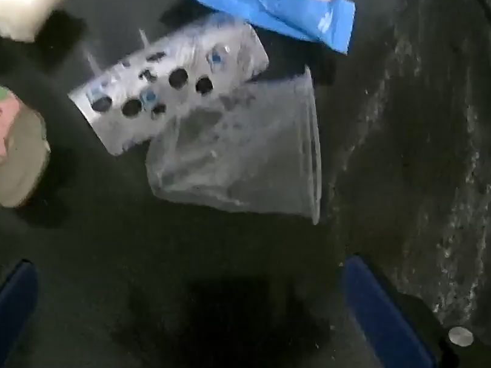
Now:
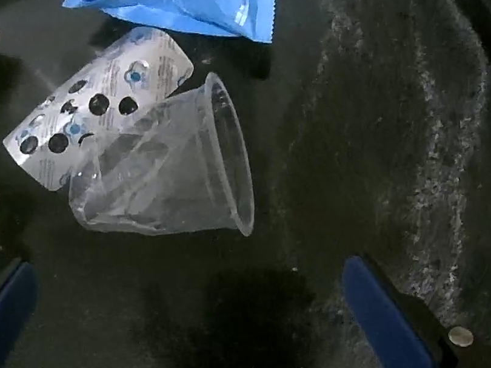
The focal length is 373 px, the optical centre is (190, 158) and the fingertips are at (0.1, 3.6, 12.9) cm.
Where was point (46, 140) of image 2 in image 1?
[121, 102]
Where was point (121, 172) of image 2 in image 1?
[201, 144]
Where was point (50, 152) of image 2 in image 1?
[121, 115]
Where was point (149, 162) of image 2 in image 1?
[228, 140]
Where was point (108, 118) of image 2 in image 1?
[184, 93]
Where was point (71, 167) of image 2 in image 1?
[136, 133]
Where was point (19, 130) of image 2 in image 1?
[89, 88]
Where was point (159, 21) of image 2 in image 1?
[237, 11]
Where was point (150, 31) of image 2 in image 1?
[231, 19]
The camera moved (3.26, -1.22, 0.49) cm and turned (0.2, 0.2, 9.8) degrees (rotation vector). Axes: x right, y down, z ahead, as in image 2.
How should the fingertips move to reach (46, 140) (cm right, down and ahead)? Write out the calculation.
Same point in image 1: (121, 102)
Lens distortion: too large to triangulate
Depth by eye ≈ 17.8 cm
Right of the camera ≈ -7.2 cm
Down from the camera ≈ -0.9 cm
From the fingertips = (right, down, depth) − fingertips = (-7.2, -0.9, 17.8) − (0.1, 3.6, 12.9) = (-7.3, -4.5, 4.9) cm
Is that point where the fingertips would close? no
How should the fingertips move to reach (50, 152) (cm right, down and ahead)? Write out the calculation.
Same point in image 1: (121, 115)
Lens distortion: too large to triangulate
Depth by eye ≈ 18.1 cm
Right of the camera ≈ -7.2 cm
Down from the camera ≈ -0.3 cm
From the fingertips = (right, down, depth) − fingertips = (-7.2, -0.3, 18.1) − (0.1, 3.6, 12.9) = (-7.3, -3.9, 5.2) cm
Is that point where the fingertips would close? no
